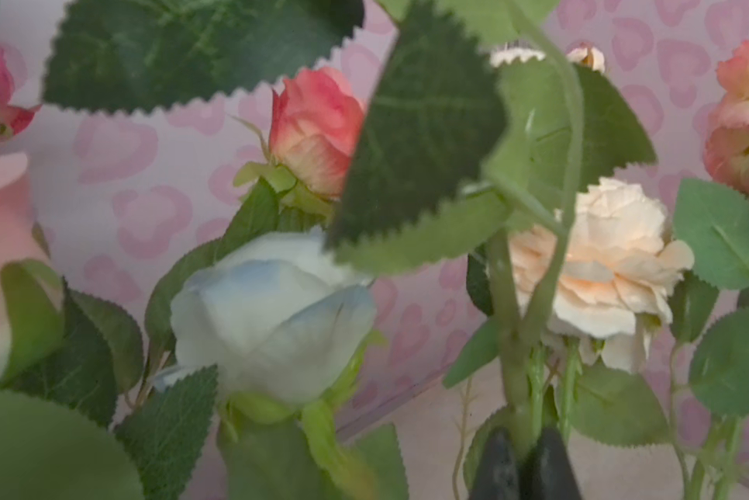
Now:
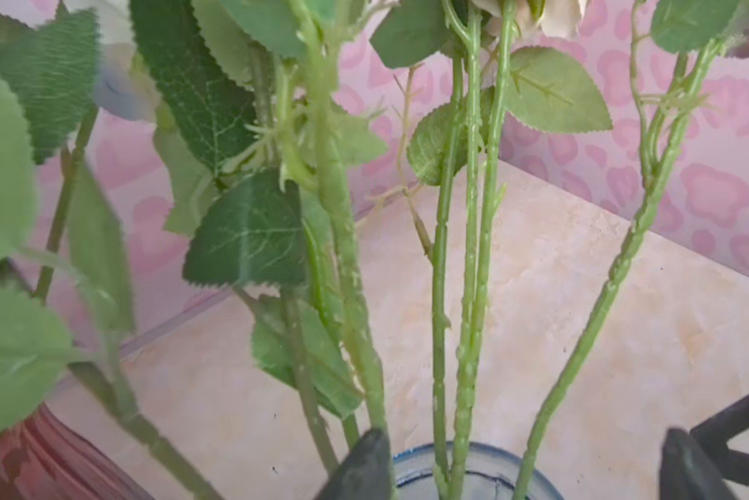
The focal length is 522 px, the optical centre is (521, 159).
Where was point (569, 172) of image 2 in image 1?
hidden
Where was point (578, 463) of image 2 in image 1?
out of view
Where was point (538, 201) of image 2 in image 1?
hidden
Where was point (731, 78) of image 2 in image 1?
out of view
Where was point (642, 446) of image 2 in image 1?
out of view
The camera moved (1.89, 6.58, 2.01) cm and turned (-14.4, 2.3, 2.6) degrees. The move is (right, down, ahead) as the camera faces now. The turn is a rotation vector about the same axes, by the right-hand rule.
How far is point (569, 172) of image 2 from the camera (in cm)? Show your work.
Match in image 1: hidden, so can't triangulate
Estimated depth ≈ 81.4 cm
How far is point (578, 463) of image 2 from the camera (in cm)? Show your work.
Match in image 1: out of view, so can't triangulate
Estimated depth ≈ 42.1 cm
